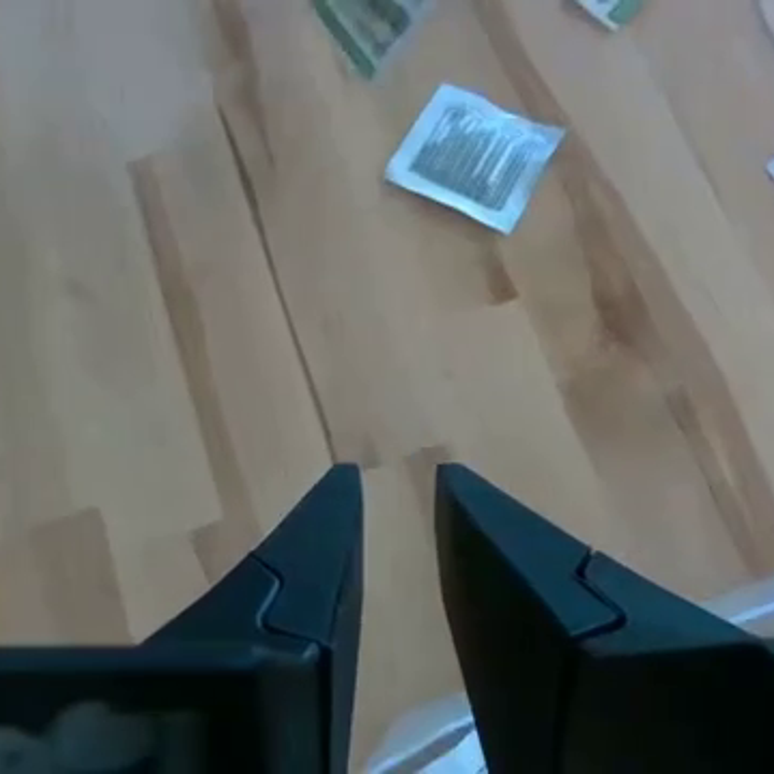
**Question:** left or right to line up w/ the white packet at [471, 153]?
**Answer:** Right

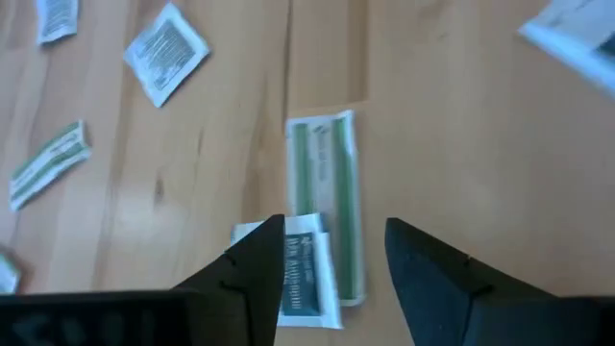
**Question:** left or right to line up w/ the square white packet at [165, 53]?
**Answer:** Left

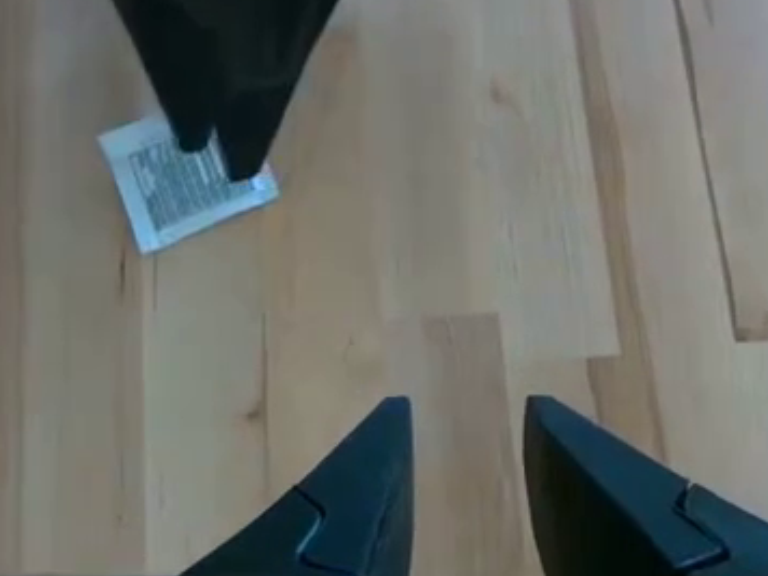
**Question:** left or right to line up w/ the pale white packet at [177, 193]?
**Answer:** Left

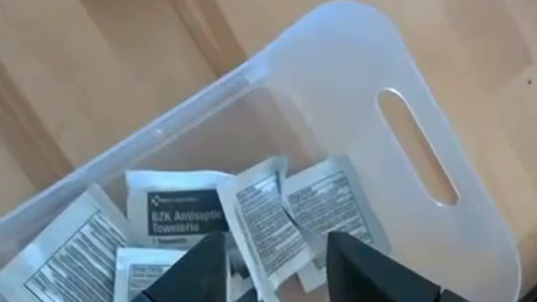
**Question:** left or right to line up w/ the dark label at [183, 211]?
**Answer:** Left

